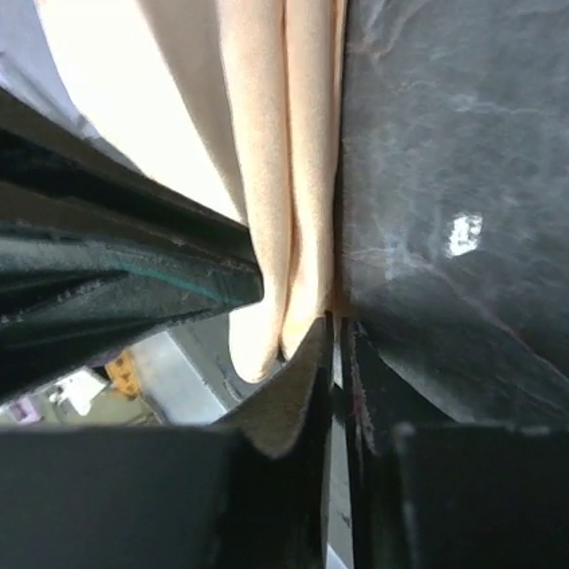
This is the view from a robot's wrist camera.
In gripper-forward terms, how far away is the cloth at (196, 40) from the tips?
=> Along the tool axis, the cloth sits beyond the tool tip by 0.066 meters.
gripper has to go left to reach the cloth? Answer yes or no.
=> yes
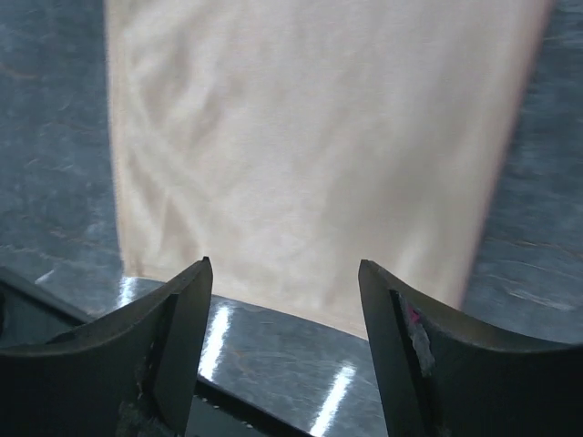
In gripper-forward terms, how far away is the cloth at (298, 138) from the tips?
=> Along the tool axis, the cloth sits beyond the tool tip by 0.097 meters.
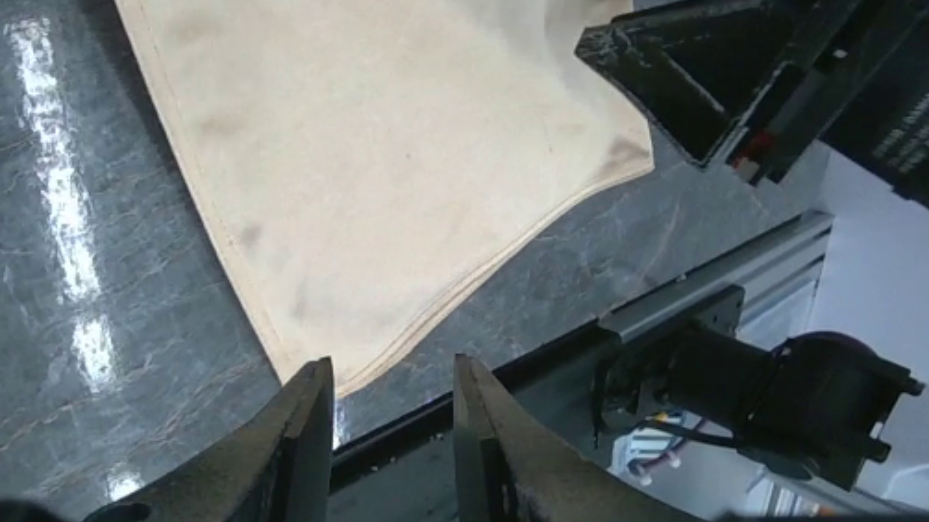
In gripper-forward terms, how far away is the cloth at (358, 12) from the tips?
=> Along the tool axis, the cloth sits beyond the tool tip by 0.168 meters.
